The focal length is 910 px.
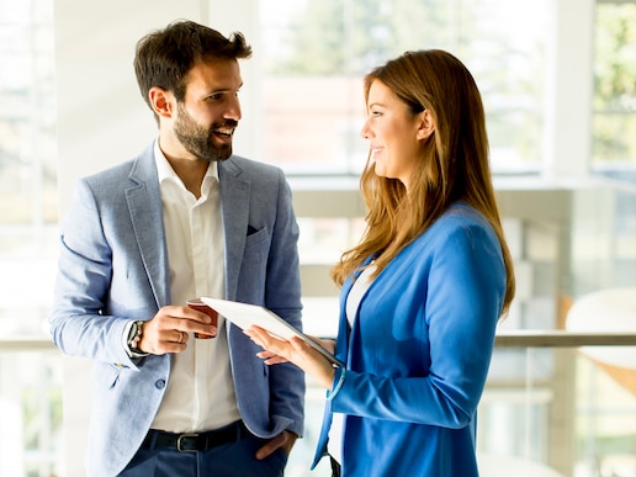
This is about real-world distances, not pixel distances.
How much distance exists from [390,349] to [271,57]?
12.2m

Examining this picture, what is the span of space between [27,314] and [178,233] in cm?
1108

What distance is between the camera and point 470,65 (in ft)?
42.5

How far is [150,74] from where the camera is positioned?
1.87 m

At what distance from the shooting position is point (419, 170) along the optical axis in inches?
65.4

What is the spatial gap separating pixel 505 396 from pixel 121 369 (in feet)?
4.24

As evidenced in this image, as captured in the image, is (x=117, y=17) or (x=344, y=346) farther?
(x=117, y=17)

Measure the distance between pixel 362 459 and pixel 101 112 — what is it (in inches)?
53.7

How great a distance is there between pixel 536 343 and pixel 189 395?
100 centimetres

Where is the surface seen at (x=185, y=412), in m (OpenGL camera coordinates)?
(-0.27, -0.36, -1.88)

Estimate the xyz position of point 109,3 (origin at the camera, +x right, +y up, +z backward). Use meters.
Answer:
(-0.59, 0.67, -2.58)

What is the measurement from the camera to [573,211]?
40.1ft

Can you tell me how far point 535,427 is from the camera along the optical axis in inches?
107

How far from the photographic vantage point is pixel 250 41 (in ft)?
41.8

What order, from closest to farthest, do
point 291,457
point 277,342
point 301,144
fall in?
1. point 277,342
2. point 291,457
3. point 301,144

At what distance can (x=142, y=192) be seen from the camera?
1864 mm

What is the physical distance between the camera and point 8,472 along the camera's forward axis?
2520 mm

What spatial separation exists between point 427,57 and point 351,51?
11783mm

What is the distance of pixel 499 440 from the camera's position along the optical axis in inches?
104

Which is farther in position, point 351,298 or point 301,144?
point 301,144

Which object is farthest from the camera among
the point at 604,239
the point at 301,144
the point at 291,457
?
the point at 301,144

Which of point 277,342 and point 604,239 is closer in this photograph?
point 277,342

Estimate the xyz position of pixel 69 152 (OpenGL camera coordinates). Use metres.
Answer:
(-0.72, 0.25, -2.62)
